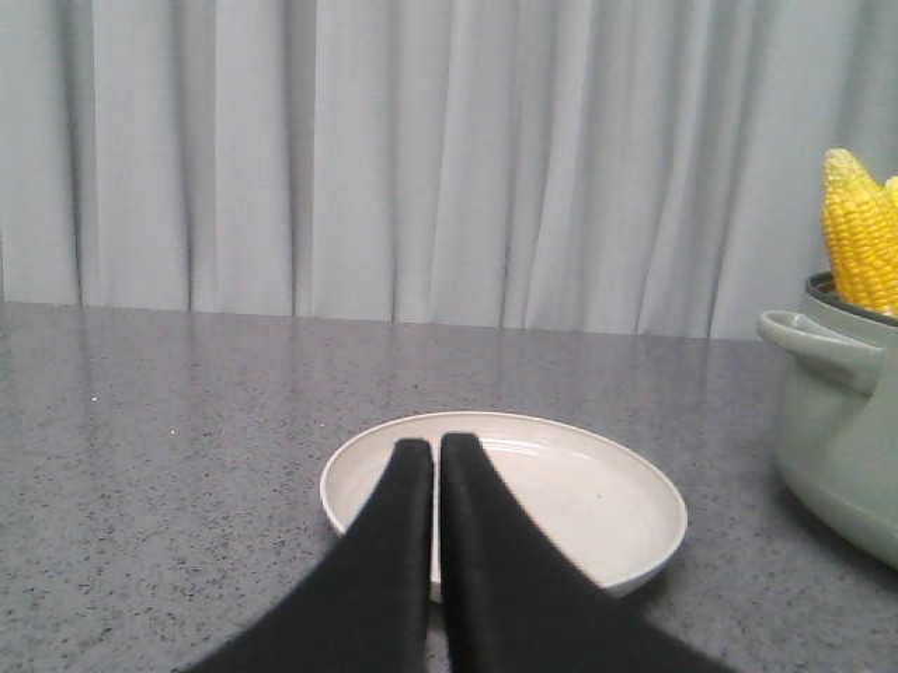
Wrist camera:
- Nudging the corn sideways with fingers on its right side in the camera's view: away from the gripper or toward the gripper?
- toward the gripper
- Judged from the camera's view, is the sentence 'the corn is not on the gripper's right' true or false?
- false
